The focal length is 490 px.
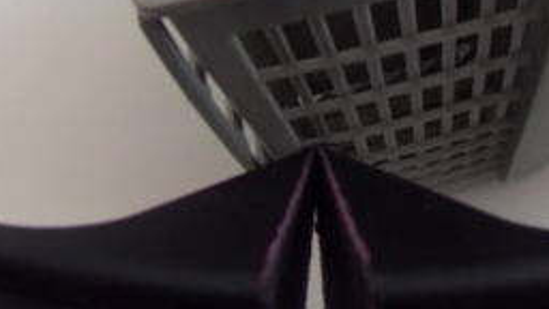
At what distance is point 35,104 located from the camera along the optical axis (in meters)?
0.24

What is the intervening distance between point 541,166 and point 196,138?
132 mm

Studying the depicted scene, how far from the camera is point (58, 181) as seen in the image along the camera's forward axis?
0.691 ft

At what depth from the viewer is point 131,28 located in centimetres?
23.8

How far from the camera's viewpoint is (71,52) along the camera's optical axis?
245 millimetres

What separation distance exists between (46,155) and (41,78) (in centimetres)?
5.0

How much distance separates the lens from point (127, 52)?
0.760ft

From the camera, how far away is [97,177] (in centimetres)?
20.5

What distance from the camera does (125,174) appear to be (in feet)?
0.66

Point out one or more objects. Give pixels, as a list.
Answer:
- basket wall (399, 46)

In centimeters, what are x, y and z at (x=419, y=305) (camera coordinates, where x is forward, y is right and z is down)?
(4.4, 1.3, 1.5)

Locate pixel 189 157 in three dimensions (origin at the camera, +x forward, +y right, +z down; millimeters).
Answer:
(196, -34, 2)

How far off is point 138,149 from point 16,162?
0.247 feet

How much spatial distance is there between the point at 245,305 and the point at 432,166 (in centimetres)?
10.7

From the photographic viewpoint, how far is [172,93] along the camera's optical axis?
212mm
